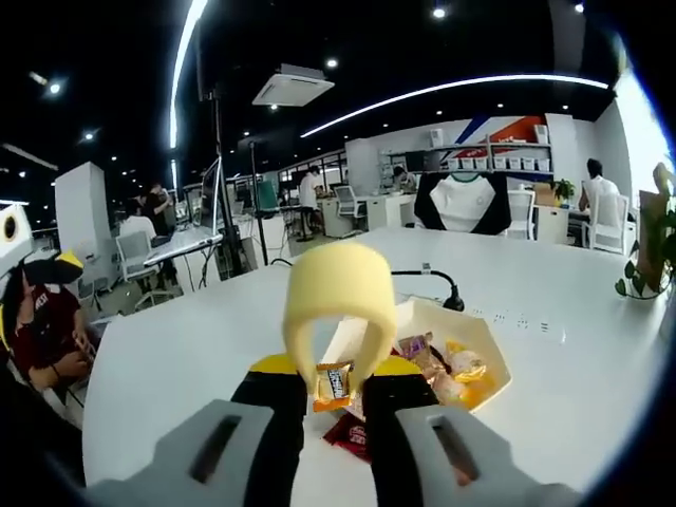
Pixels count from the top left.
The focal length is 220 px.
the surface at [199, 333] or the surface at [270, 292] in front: surface at [199, 333]
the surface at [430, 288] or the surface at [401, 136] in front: surface at [430, 288]
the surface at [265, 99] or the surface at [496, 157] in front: surface at [265, 99]
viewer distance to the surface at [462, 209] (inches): 33.6
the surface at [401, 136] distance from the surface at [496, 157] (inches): 97.2
